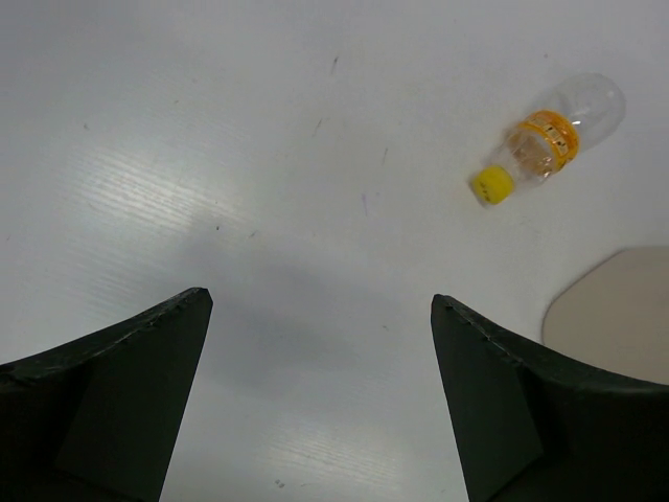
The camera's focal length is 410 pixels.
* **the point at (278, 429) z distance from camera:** 13.4 inches
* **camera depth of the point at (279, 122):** 13.0 inches
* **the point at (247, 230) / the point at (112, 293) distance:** 4.3 inches
